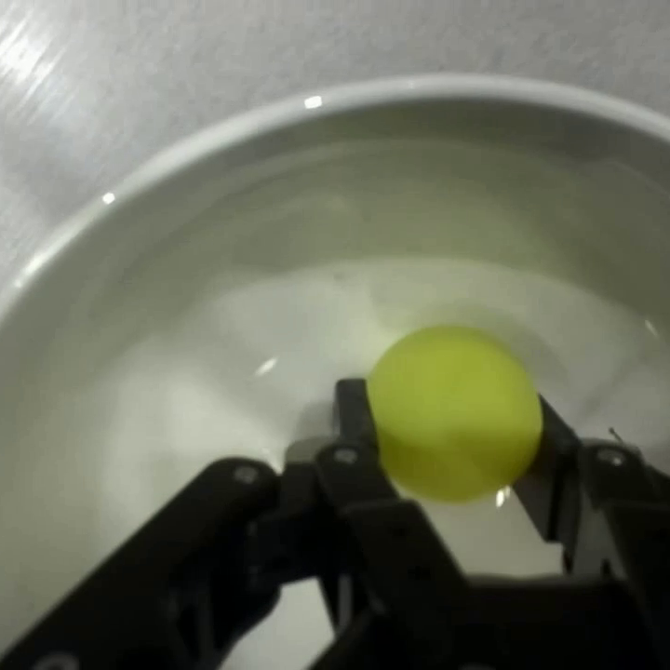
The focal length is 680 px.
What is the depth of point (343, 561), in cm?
10.1
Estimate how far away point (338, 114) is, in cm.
9.5
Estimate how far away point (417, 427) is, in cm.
14.9
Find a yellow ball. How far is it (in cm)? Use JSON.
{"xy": [453, 400], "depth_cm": 15.0}
